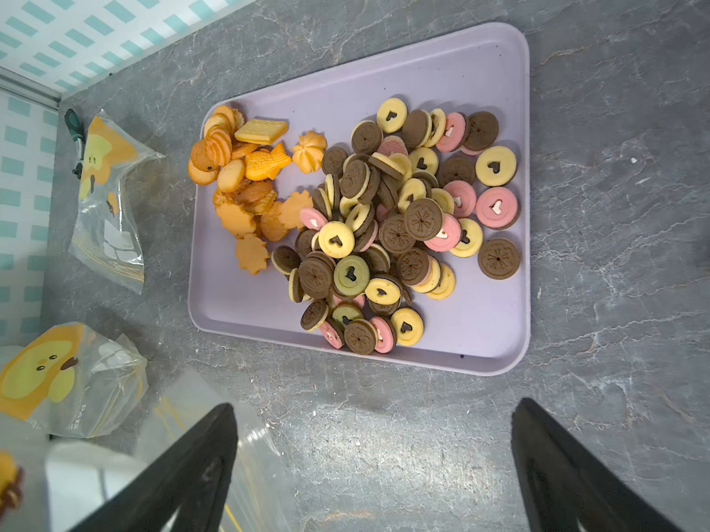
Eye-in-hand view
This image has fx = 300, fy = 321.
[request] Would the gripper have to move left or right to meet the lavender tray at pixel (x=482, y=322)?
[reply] Right.
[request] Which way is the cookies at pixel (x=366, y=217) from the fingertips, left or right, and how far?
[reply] Approximately 5 mm left.
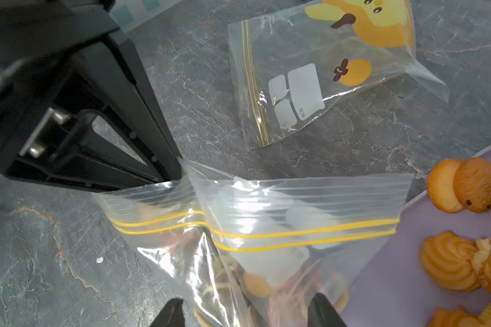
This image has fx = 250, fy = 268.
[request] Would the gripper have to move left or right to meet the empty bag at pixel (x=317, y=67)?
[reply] Right.
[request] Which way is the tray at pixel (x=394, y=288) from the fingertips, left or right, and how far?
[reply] Approximately 120 mm right.
